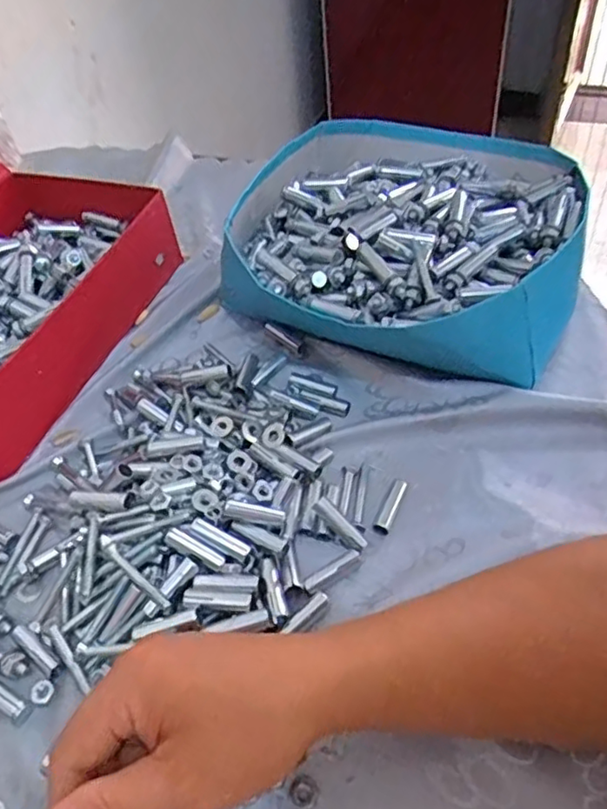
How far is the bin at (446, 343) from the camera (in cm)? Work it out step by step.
Opposite edges: (229, 212), (580, 277)
True size ≈ 30.8 cm
Size in pixels = sqrt((580 - 229)^2 + (277 - 212)^2) = 357 px
Focal length ≈ 630 px
Distance from the camera = focal length * true size / size in pixels = 630 * 30.8 / 357 = 54.4 cm
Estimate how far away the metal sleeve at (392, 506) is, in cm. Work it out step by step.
Opposite edges: (401, 480), (380, 532)
True size ≈ 3.7 cm
Size in pixels = sqrt((401 - 380)^2 + (532 - 480)^2) = 56 px
Distance from the camera = focal length * true size / size in pixels = 630 * 3.7 / 56 = 41.6 cm
